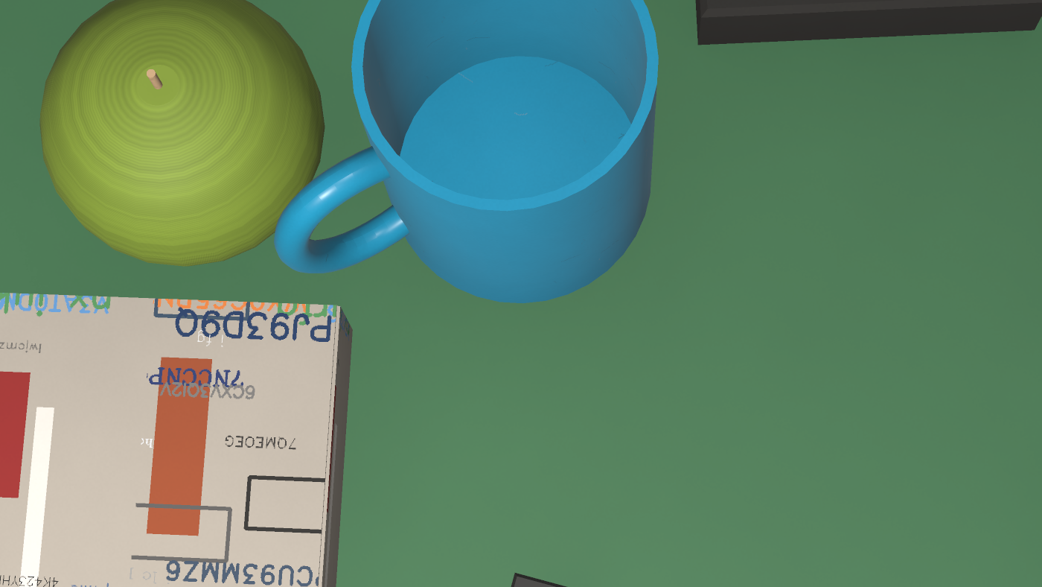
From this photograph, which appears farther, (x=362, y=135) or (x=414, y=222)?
(x=362, y=135)

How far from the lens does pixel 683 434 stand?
69.0 cm

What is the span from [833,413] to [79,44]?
24.9 centimetres

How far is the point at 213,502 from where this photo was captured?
65.7 centimetres

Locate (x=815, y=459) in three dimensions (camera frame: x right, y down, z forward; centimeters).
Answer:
(8.9, 5.0, 68.7)

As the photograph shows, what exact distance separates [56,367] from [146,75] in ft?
0.302

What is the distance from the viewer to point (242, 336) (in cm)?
66.7

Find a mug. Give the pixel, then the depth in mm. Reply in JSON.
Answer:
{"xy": [496, 138], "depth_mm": 709}

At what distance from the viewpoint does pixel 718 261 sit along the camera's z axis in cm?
70.2

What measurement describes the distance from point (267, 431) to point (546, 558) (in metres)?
0.093

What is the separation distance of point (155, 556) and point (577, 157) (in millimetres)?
178

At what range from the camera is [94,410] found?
664 millimetres

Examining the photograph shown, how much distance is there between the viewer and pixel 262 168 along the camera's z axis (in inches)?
25.57

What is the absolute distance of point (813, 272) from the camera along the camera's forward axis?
27.55 inches

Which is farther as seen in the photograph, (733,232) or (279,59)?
(733,232)

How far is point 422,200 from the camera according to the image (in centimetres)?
61.3

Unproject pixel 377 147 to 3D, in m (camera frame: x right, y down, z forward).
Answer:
(-0.038, -0.038, 0.602)
